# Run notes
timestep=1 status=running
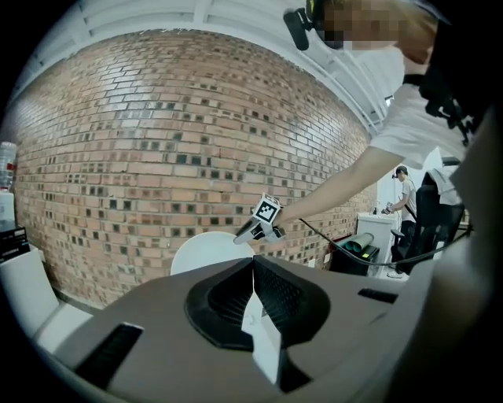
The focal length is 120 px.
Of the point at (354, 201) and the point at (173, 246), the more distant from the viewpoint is the point at (354, 201).
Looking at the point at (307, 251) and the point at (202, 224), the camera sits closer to the point at (202, 224).
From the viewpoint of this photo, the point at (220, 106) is 23.3 inches away.
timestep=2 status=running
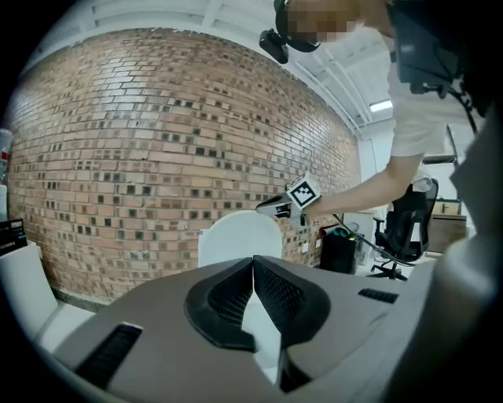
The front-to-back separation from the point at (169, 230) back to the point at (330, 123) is 34.8 inches.
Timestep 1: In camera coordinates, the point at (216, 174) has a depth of 23.7 inches.
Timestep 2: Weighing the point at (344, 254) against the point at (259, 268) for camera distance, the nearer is the point at (259, 268).
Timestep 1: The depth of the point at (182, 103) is 19.8 inches.
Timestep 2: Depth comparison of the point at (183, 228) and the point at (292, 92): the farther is the point at (292, 92).
